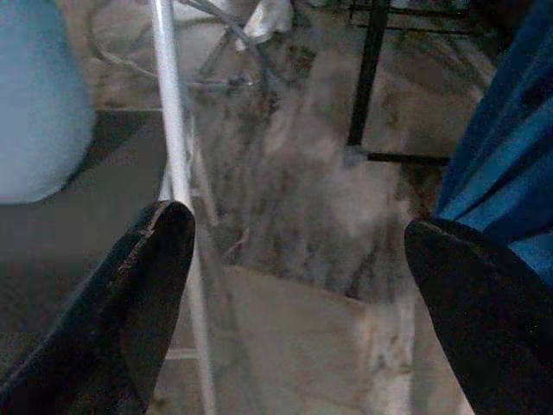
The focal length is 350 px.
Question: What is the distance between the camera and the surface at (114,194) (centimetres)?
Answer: About 37.1cm.

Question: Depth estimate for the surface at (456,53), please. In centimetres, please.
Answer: About 124.7cm.

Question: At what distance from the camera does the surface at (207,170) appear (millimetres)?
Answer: About 883mm.

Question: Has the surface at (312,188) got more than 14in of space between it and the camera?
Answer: Yep.

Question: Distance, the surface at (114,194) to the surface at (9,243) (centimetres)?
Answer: About 10.1cm.

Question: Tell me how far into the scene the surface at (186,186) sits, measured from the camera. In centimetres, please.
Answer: About 39.9cm.

